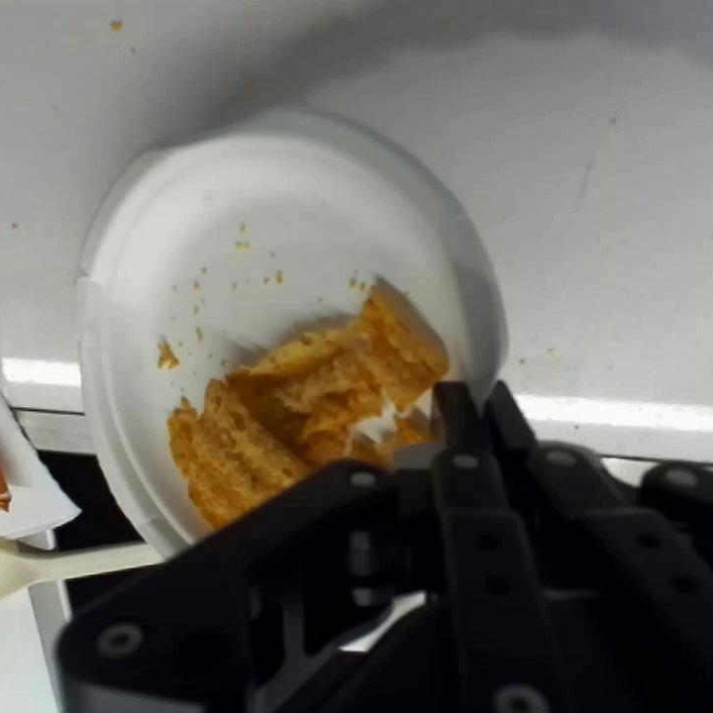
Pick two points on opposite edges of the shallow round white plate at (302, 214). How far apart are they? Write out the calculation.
True size ~ 11.5 cm
Opposite edges: (83, 392), (459, 204)
Apparent size = sqrt((459 - 83)**2 + (392 - 204)**2) = 420 px
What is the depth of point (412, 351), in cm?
18.0
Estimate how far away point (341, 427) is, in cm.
18.5
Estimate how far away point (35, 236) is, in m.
0.25
